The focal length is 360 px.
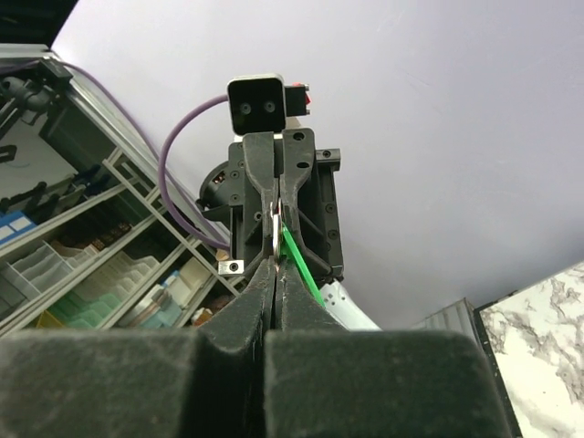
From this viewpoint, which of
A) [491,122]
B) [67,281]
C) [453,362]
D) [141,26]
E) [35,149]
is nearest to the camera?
[453,362]

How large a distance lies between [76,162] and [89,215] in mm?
572

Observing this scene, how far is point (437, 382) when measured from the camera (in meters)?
0.031

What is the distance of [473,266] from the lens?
694 millimetres

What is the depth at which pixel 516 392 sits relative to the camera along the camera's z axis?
50.7cm

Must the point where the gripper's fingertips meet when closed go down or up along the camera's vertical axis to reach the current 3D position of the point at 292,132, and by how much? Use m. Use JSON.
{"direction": "up", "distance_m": 0.079}

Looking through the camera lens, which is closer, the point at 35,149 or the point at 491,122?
the point at 491,122

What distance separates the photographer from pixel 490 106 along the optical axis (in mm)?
563

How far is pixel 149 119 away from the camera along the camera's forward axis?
704 mm

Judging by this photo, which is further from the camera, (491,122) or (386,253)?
(386,253)

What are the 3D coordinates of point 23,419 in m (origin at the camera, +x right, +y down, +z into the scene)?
(-0.023, 0.017, 0.030)

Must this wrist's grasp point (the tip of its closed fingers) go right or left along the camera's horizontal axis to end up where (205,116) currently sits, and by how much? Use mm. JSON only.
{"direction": "left", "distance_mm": 160}

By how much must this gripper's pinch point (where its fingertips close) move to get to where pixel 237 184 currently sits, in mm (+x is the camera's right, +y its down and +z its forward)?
(-33, -44, 95)

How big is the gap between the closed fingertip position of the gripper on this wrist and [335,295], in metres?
0.431

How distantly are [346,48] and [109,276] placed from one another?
7.510 feet

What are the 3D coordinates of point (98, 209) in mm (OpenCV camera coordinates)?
(-1334, -79, 2418)

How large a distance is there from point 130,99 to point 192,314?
196.1cm

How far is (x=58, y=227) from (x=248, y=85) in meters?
2.267

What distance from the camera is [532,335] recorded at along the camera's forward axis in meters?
0.558

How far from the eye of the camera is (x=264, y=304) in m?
0.098

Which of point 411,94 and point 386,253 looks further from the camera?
point 386,253

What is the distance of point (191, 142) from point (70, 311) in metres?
1.806

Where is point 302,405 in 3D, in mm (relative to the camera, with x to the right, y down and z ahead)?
(1, 16, 30)

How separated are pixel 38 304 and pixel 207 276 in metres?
1.123

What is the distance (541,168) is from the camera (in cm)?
58.6

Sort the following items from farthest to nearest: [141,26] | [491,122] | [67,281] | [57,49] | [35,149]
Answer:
[35,149] → [67,281] → [57,49] → [141,26] → [491,122]

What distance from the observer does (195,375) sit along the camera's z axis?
4.0 centimetres
